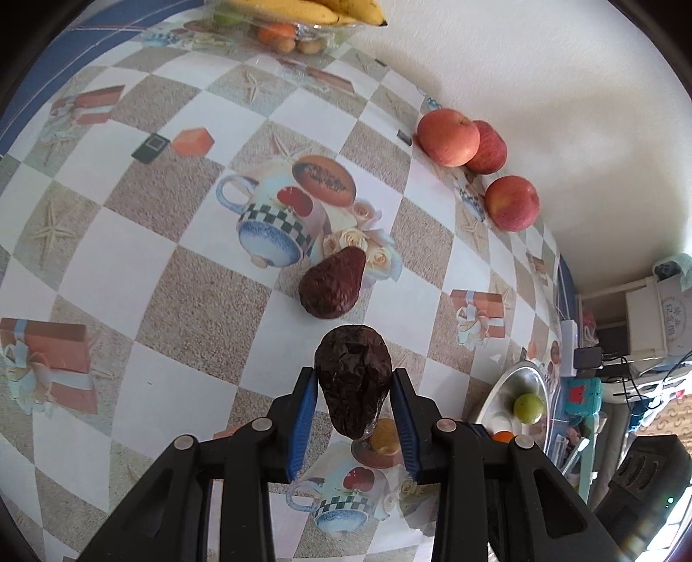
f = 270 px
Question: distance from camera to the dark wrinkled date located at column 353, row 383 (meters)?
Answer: 0.105 meters.

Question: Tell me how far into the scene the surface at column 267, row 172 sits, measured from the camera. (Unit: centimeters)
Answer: 16.1 centimeters.

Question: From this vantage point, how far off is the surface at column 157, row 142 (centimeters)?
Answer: 12.1 centimeters.

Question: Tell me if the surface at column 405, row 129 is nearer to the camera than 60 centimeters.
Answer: Yes.

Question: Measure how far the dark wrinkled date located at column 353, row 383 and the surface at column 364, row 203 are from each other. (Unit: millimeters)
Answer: 144 millimeters.

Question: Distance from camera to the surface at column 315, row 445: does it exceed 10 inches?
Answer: No.

